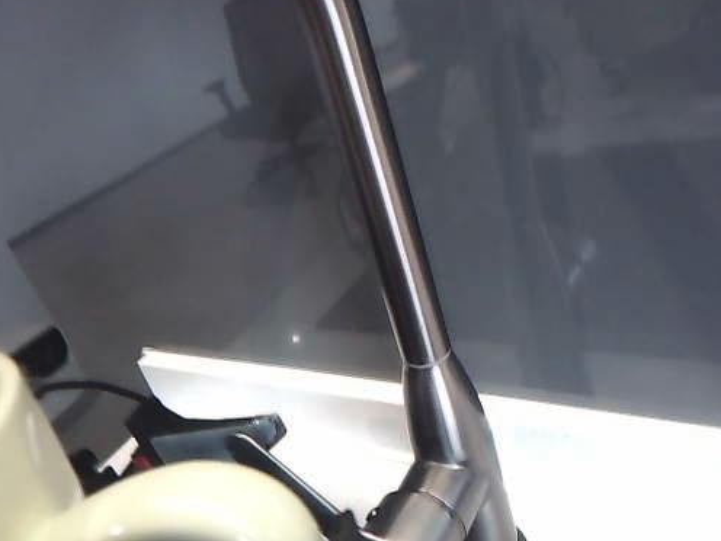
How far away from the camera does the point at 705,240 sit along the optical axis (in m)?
0.297

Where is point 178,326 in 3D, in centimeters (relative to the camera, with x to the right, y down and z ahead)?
(-14.7, 4.5, 53.5)

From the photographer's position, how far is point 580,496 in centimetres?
38.6

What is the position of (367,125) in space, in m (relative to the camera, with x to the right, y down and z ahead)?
(0.003, -0.058, 0.266)

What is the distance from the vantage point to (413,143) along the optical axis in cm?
34.3

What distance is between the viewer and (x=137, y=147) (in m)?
0.449

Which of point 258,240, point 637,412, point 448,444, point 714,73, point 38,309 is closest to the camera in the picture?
point 714,73

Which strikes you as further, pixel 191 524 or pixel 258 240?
pixel 258 240

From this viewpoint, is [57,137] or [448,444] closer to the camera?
[448,444]

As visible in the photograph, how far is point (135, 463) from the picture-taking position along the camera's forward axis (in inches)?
12.87

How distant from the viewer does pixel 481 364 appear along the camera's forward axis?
399 millimetres

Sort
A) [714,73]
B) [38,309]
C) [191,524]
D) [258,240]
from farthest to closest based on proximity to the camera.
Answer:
[38,309], [258,240], [714,73], [191,524]

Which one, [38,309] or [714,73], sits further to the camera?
[38,309]

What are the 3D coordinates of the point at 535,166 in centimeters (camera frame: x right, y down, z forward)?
(8.4, -5.0, 31.7)

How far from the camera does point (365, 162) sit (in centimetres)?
27.2

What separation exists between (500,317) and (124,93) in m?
0.276

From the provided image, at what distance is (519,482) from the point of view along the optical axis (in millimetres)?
407

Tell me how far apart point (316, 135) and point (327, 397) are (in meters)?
0.192

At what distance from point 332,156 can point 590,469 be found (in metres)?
0.231

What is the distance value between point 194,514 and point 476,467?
0.266 metres

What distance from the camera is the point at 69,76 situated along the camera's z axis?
447 millimetres

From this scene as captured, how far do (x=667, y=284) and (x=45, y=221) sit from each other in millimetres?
465

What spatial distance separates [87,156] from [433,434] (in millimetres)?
323
